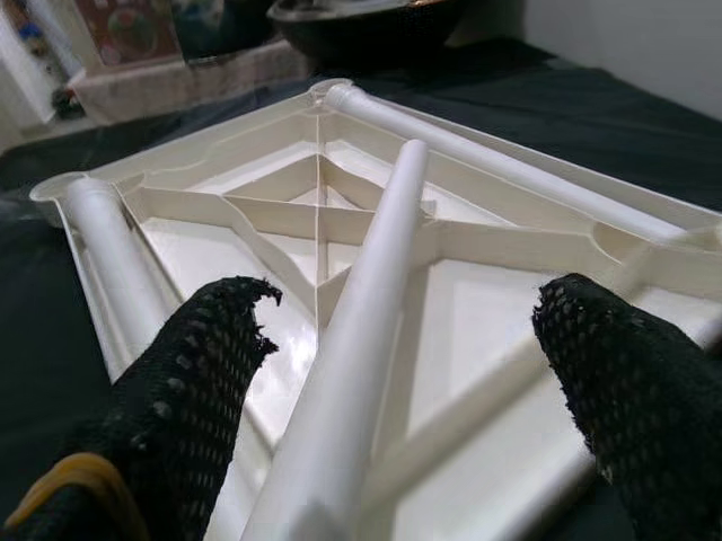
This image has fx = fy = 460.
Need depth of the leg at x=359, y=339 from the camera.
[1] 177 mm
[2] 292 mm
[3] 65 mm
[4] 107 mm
1
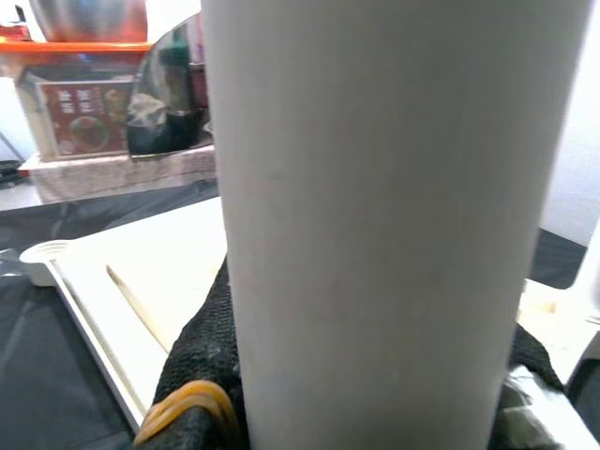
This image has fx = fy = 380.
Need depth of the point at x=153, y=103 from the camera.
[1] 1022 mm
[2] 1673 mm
1
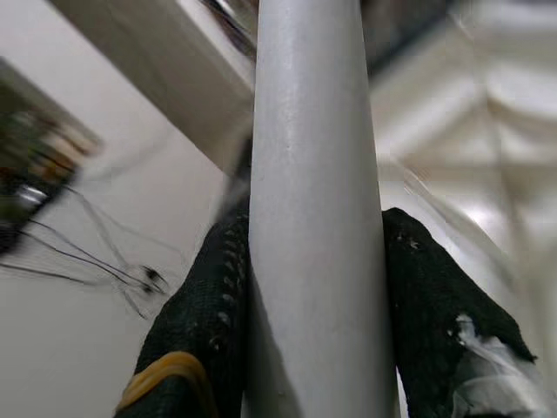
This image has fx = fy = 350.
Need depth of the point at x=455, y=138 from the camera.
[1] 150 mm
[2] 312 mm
2
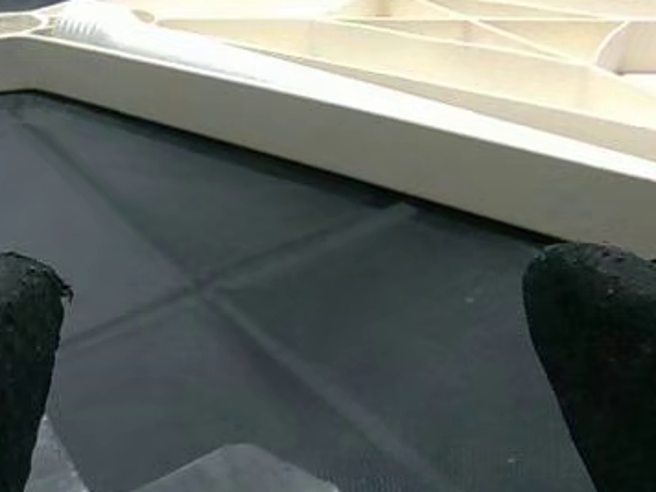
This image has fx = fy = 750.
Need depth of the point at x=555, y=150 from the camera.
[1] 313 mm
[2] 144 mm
1
